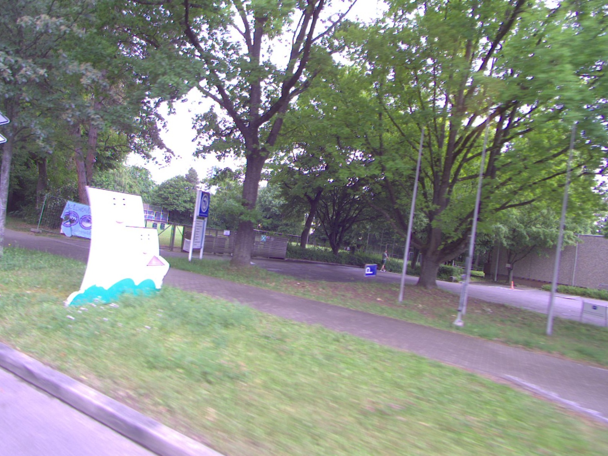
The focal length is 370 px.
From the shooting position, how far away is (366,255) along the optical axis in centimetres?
3484

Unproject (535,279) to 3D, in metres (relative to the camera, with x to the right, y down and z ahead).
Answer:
(19.21, 4.14, 31.81)

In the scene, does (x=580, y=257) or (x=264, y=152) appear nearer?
(x=264, y=152)

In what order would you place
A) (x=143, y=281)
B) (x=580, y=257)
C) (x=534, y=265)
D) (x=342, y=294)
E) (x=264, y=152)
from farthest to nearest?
(x=534, y=265), (x=580, y=257), (x=264, y=152), (x=342, y=294), (x=143, y=281)

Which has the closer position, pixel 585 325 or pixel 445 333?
pixel 445 333

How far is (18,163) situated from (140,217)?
30.7 m

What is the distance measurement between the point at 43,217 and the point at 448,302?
874 inches

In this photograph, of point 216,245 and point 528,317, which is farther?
point 216,245

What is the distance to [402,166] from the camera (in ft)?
42.8

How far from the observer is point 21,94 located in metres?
7.70

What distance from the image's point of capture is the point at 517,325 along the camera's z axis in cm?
1168

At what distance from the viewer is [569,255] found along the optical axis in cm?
3029

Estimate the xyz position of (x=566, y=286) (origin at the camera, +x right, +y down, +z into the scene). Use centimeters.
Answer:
(1942, 422, 2853)

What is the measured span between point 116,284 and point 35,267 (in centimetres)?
318

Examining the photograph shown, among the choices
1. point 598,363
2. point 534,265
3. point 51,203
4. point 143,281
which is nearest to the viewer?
point 143,281

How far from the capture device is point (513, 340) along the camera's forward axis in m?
8.89

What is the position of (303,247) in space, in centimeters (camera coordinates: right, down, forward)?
(-11, 154, 2992)

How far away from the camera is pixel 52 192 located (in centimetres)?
2135

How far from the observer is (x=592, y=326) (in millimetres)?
13034

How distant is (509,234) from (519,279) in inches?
242

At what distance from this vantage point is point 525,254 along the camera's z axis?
107 feet

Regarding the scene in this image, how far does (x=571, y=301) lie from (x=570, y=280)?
29.4 feet

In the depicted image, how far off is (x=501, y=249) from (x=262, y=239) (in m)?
19.7
